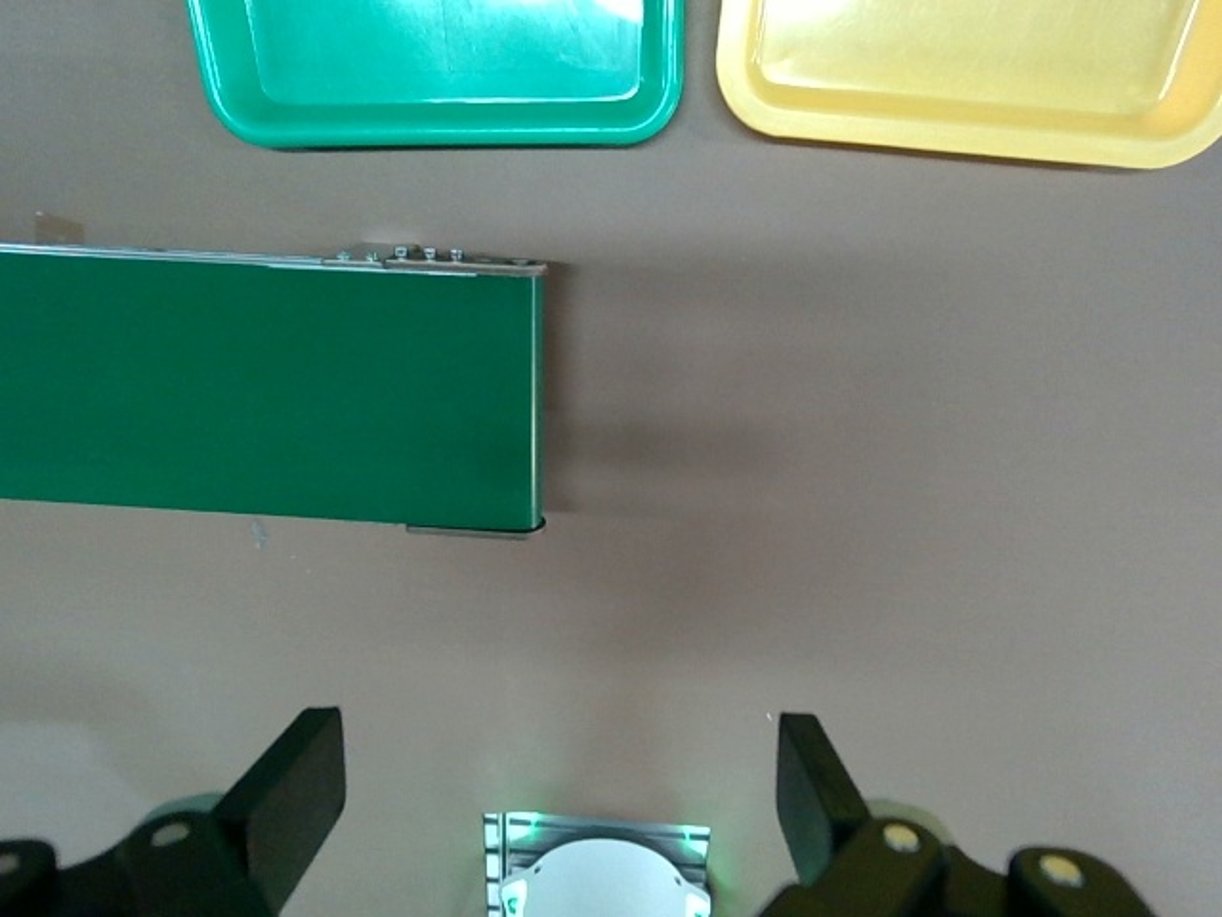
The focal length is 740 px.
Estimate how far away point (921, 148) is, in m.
0.385
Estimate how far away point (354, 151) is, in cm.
42.0
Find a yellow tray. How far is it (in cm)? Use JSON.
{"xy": [1062, 81], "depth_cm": 38.6}
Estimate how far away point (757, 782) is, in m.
0.607
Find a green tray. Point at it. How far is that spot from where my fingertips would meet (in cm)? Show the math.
Where the fingertips would meet: at (567, 731), depth ≈ 16.4 cm
Green tray: at (298, 71), depth ≈ 40.3 cm
Forward = object depth - fingertip depth = 40.3 - 16.4 = 23.9 cm
Right of the fingertips ≈ -16.4 cm
Down from the fingertips ≈ -27.5 cm
Total distance = sqrt(forward^2 + right^2 + down^2) = sqrt(23.9^2 + (-16.4)^2 + (-27.5)^2) = 40.0 cm
